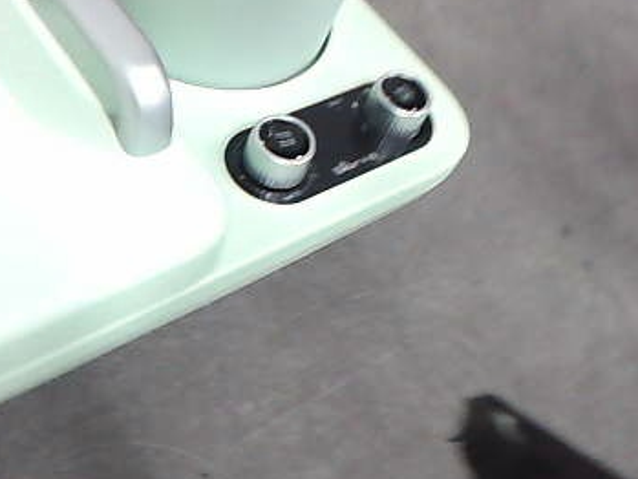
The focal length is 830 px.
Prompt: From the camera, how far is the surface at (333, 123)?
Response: approx. 44.4 cm

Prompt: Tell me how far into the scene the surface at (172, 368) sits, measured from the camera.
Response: approx. 40.3 cm

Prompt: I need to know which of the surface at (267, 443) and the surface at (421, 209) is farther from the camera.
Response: the surface at (421, 209)

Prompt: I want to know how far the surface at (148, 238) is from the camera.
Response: approx. 33.5 cm

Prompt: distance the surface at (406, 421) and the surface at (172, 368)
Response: approx. 12.2 cm

